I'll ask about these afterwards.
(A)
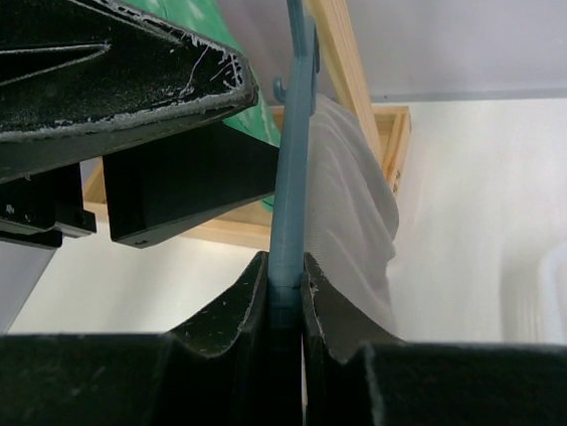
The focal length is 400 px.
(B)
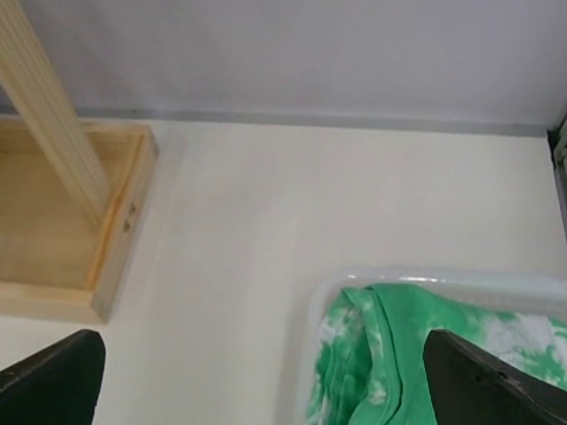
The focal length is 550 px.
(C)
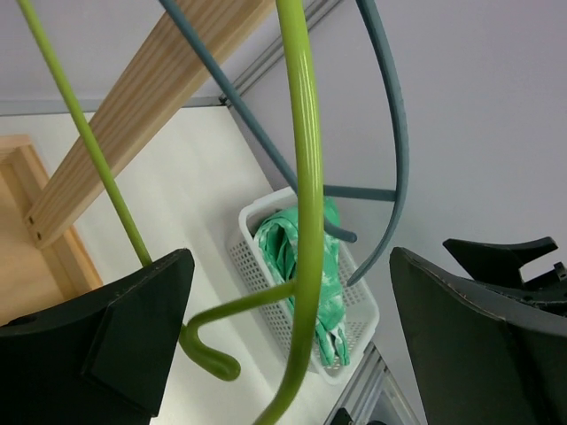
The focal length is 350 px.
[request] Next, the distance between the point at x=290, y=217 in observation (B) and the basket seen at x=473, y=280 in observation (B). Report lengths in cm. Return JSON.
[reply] {"result_cm": 24}
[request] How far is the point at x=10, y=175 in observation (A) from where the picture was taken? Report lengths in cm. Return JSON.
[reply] {"result_cm": 9}
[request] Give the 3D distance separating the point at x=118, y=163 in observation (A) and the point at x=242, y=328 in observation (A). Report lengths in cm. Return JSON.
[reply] {"result_cm": 11}
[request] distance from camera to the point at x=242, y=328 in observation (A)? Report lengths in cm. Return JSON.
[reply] {"result_cm": 8}
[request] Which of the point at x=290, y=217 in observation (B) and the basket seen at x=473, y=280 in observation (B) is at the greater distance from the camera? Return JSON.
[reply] {"result": "point at x=290, y=217 in observation (B)"}
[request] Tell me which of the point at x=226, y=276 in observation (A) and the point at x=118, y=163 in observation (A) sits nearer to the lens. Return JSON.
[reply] {"result": "point at x=118, y=163 in observation (A)"}
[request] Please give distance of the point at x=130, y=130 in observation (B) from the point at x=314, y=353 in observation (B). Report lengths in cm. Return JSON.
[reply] {"result_cm": 38}
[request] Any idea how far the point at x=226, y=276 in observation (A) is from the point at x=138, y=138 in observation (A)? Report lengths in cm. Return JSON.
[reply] {"result_cm": 52}
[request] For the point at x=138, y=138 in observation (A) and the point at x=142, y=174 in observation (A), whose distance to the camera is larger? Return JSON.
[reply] {"result": "point at x=142, y=174 in observation (A)"}
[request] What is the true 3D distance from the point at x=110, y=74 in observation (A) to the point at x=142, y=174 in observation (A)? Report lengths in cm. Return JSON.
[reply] {"result_cm": 7}
